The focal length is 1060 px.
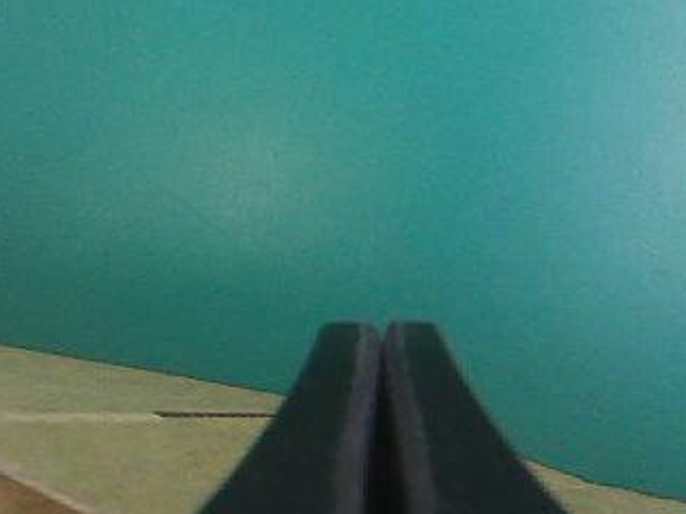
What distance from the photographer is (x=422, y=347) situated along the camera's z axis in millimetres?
113

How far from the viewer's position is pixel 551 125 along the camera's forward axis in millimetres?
294

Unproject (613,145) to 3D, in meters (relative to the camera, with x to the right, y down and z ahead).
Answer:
(0.074, -0.030, 0.286)

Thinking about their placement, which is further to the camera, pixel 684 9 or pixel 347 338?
pixel 684 9

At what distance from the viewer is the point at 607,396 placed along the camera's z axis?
0.29 metres

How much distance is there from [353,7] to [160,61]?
0.245ft

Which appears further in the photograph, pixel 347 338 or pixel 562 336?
pixel 562 336

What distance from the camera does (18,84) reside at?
386 mm

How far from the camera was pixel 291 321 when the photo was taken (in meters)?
0.34

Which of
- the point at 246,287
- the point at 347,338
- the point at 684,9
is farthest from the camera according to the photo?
the point at 246,287

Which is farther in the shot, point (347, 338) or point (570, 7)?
point (570, 7)

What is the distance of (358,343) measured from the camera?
113 mm

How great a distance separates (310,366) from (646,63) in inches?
7.96

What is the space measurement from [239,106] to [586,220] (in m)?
0.12

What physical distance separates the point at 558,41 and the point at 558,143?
28 mm

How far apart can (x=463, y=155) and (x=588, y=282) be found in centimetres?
5.0

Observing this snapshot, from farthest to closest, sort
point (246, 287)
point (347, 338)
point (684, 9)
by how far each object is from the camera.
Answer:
point (246, 287), point (684, 9), point (347, 338)

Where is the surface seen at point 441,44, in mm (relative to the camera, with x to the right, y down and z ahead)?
(29, -63, 308)

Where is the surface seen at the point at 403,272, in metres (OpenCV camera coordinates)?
(0.018, 0.004, 0.318)

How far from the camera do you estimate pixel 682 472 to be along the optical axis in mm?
283

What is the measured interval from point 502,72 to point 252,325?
0.11 m

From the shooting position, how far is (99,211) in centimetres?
36.9

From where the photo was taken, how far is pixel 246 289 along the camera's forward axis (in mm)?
343
